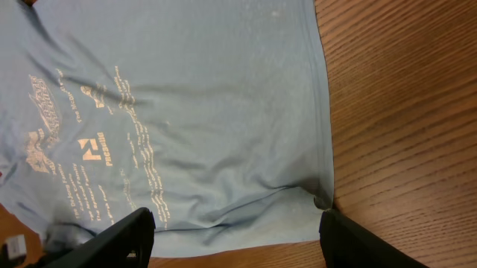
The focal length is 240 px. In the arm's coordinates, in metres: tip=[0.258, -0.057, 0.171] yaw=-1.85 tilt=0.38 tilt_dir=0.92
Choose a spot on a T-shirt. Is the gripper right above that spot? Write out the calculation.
T-shirt: at (165, 97)
Spot straight below the gripper: (297, 120)
Gap right in the image ≈ -0.168 m
Gap up in the image ≈ 0.014 m
Image right, in the arm's axes = (cos(yaw), sin(yaw)) = (cos(-1.85), sin(-1.85)) = (-0.276, -0.961)
Image up, in the arm's axes = (-sin(yaw), cos(yaw)) = (0.961, -0.276)
Move = gap right × image right + gap up × image up = -0.168 × (-0.276, -0.961) + 0.014 × (0.961, -0.276) = (0.060, 0.158) m
Target = tip + move = (0.258, -0.057) + (0.060, 0.158) = (0.318, 0.101) m
Length of the move = √(0.060² + 0.158²) = 0.169 m
Lined up (within 0.02 m)? 0.169 ≥ 0.02, so no
